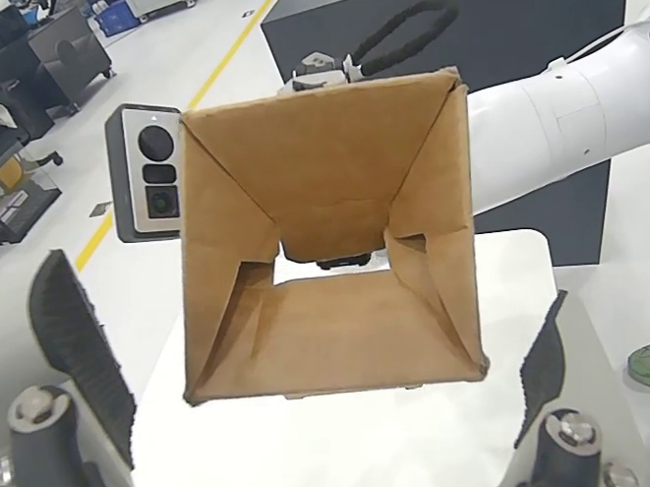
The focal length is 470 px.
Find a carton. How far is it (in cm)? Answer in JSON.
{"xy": [367, 166], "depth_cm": 13.7}
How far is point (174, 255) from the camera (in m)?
2.148
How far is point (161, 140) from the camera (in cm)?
23.4
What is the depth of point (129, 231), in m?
0.229
